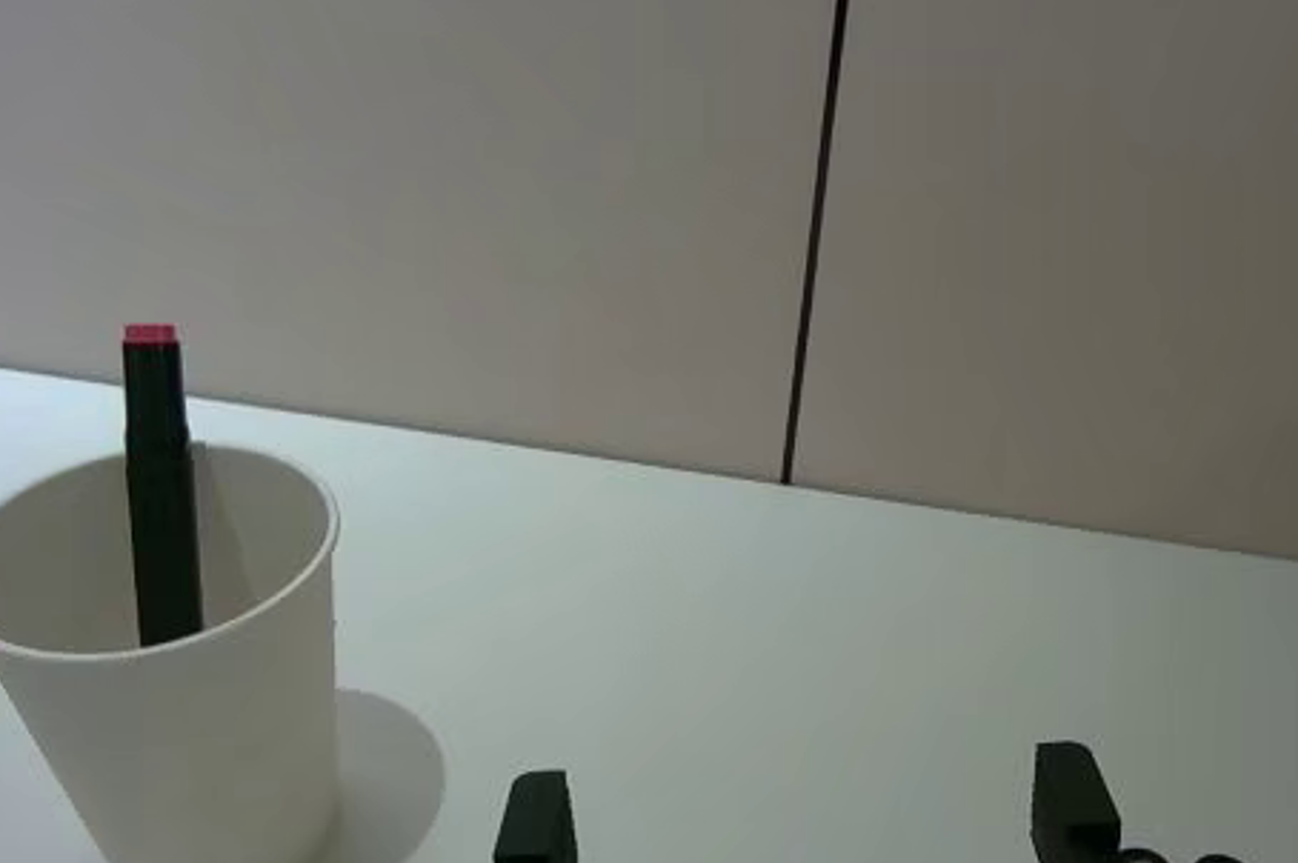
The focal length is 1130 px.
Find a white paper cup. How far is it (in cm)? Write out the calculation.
Pixel: (190, 747)
Edges: (47, 753), (330, 569)
Span in pixels = √((330 - 47)² + (753 - 569)²) = 338 px
Real span ≈ 7.9 cm
Distance = focal length · real span / span in pixels = 1130 · 7.9 / 338 = 26.4 cm
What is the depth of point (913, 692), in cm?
42.9
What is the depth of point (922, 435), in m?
0.50
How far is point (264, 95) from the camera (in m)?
0.45
